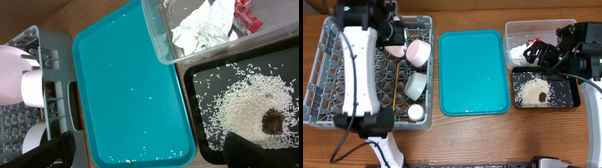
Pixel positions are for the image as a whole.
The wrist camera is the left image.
distance camera the crumpled paper located at (x=200, y=31)
A) 8.9 cm
B) 16.1 cm
C) 4.9 cm
D) 29.0 cm

D

How much distance separates the camera from the red wrapper located at (x=246, y=14)?
A) 12.6 cm
B) 26.0 cm

B

Is point (x=101, y=156) farther from the camera than point (x=264, y=91)?
A) Yes
B) No

A

